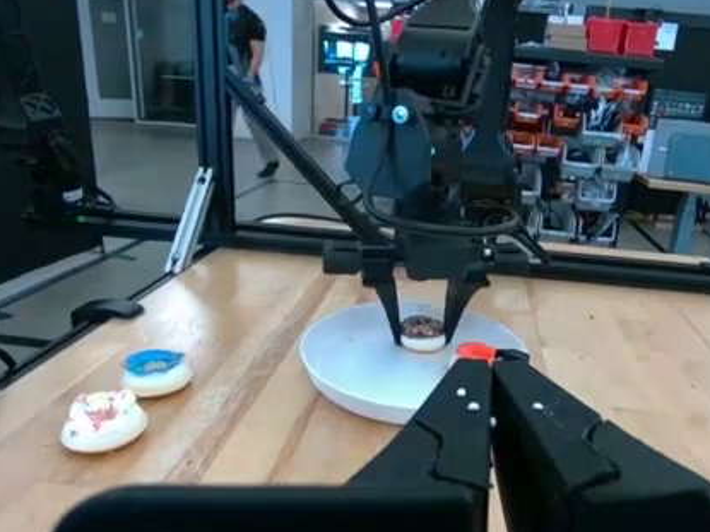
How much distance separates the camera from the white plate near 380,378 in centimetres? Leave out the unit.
45.3

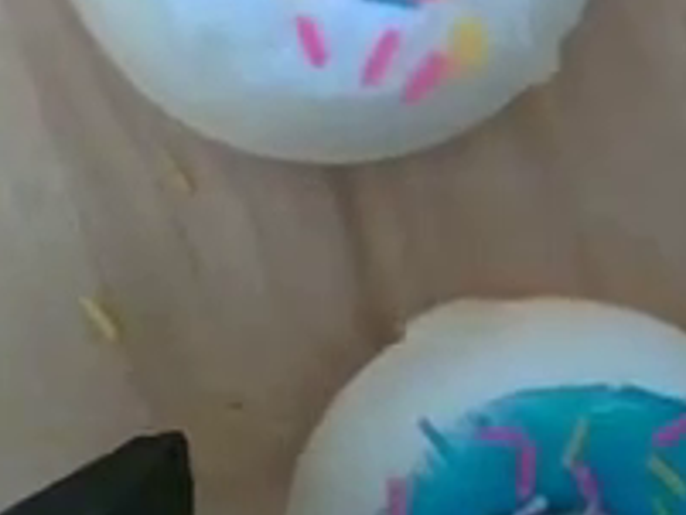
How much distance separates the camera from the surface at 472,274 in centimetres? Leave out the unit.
11.2

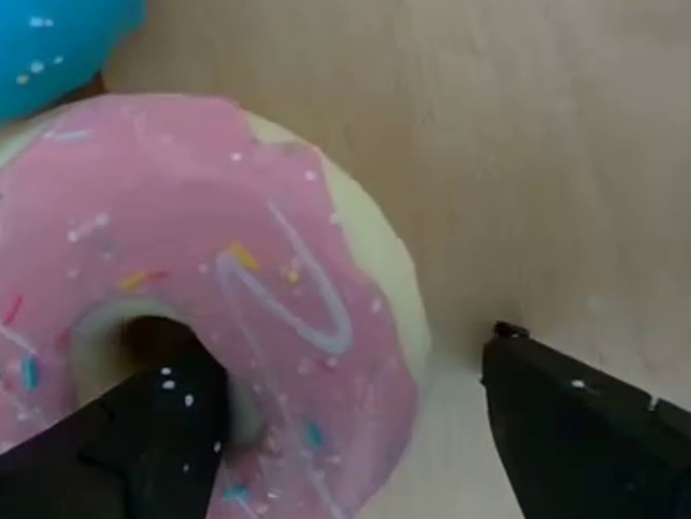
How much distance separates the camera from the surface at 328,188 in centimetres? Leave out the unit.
8.0

